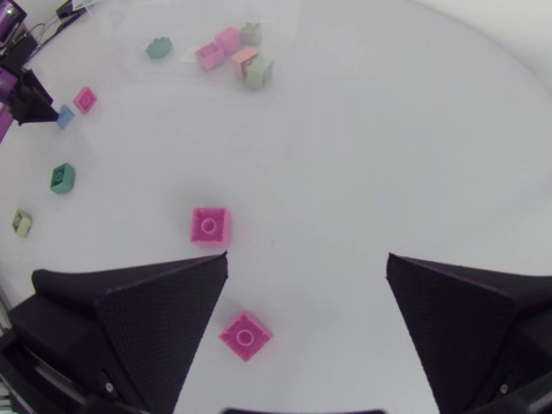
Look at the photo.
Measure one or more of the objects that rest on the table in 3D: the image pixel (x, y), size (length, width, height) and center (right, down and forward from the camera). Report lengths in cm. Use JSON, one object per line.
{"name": "pink toy block", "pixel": [211, 227], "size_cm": [3.4, 3.3, 2.2], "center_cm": [-5.8, 2.1, 23.3]}

